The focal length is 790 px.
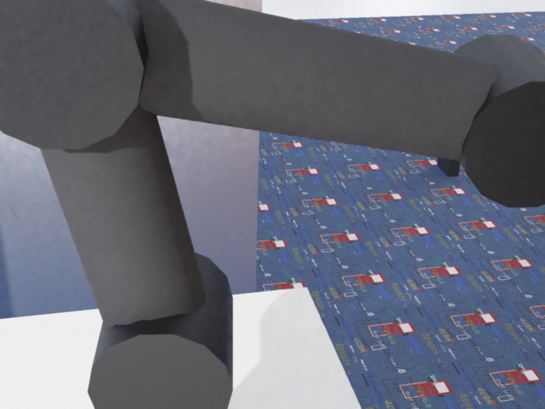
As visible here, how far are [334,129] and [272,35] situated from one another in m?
0.07

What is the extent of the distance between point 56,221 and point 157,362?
2.442 feet

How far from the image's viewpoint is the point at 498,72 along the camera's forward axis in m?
0.54

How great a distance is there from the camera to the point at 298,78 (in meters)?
0.48

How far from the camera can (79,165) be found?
18.06 inches

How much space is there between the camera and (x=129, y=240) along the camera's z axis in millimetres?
484

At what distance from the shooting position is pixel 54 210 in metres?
1.20

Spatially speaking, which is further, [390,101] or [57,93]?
[390,101]

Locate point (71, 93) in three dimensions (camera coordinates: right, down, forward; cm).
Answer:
(-10.7, -5.9, 42.0)

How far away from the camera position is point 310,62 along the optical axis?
47.8 centimetres

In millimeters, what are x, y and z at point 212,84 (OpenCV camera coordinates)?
(-34, -70, 459)

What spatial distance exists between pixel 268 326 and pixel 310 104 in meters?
0.44

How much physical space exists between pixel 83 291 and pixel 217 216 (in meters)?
0.25

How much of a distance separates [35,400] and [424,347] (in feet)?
5.59

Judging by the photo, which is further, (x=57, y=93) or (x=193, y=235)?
(x=193, y=235)

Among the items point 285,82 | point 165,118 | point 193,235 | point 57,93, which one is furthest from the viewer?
point 193,235

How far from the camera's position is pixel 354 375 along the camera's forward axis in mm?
2197

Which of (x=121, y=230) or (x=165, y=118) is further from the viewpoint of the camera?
(x=165, y=118)

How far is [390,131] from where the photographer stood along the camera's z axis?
514mm

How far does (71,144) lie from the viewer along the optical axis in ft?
1.43

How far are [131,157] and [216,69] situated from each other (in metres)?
0.07

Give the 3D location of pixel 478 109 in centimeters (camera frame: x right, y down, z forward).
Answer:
(13.7, -6.3, 52.7)

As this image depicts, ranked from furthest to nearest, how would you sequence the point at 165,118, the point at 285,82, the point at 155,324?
the point at 165,118, the point at 155,324, the point at 285,82
